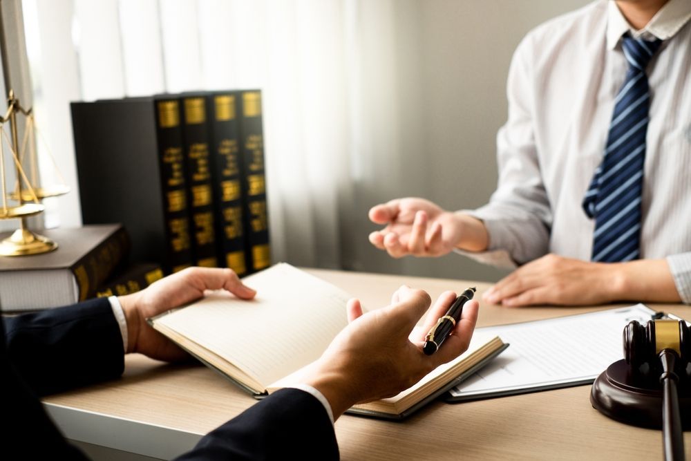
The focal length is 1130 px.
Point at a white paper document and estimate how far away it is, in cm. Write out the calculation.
Location: (552, 352)
Edge pixels: (450, 391), (653, 312)
Size in the image = √((653 − 450)² + (391 − 312)²) = 218 px
True size ≈ 22.2 cm
Depth = focal length × true size / size in the image = 1130 × 22.2 / 218 = 115.1 cm
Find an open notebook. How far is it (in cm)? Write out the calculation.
Location: (293, 338)
Edge pixels: (152, 318), (478, 368)
Size in the image = √((478 − 152)² + (368 − 318)²) = 330 px
True size ≈ 33.4 cm
Depth = focal length × true size / size in the image = 1130 × 33.4 / 330 = 114.4 cm
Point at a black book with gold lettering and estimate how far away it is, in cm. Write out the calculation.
Location: (226, 178)
Edge pixels: (220, 91), (237, 274)
Size in the image = √((237 − 220)² + (274 − 91)²) = 184 px
True size ≈ 25.5 cm
Depth = focal length × true size / size in the image = 1130 × 25.5 / 184 = 156.6 cm
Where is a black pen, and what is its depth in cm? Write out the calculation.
Location: (446, 323)
Edge pixels: (425, 353), (472, 287)
Size in the image = √((472 − 425)² + (353 − 287)²) = 81 px
True size ≈ 7.6 cm
Depth = focal length × true size / size in the image = 1130 × 7.6 / 81 = 106.0 cm
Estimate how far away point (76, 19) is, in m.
1.514
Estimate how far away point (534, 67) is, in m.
1.664
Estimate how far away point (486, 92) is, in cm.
214.8
